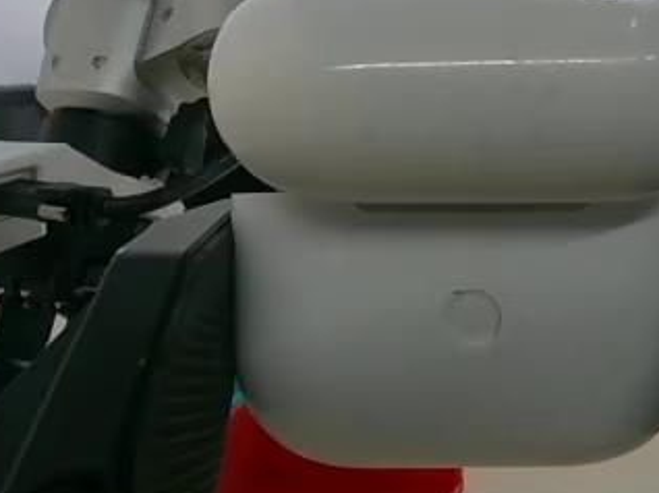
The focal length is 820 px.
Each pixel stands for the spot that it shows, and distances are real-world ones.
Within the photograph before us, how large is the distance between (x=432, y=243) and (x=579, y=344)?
19 mm

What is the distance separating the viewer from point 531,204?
8.4 centimetres

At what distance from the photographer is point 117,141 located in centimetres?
29.9

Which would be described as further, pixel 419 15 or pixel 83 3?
pixel 83 3

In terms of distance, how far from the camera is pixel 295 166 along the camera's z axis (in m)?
0.082

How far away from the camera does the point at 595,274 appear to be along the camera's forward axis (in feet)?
0.274

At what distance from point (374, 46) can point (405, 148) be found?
1.0 cm

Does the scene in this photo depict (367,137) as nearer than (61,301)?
Yes

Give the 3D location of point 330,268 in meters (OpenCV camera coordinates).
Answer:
(0.000, 0.002, 0.088)

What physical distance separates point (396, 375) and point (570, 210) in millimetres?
25

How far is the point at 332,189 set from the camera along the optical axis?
0.273ft

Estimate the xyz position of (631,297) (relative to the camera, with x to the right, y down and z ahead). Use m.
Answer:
(0.031, 0.005, 0.083)

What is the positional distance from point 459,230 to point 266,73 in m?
0.026

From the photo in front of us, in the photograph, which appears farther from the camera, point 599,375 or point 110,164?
point 110,164

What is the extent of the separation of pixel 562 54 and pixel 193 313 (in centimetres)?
4.3

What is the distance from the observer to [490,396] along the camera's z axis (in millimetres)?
86

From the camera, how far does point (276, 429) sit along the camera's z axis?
0.094m

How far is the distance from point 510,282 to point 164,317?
3.5 cm

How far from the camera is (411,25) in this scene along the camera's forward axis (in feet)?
0.256

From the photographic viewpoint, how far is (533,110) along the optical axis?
76mm

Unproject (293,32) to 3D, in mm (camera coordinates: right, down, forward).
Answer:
(-4, -21, 80)
